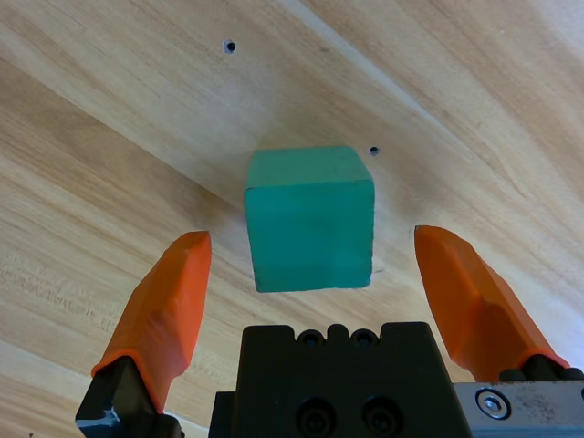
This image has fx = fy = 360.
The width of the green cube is 0.040 metres.
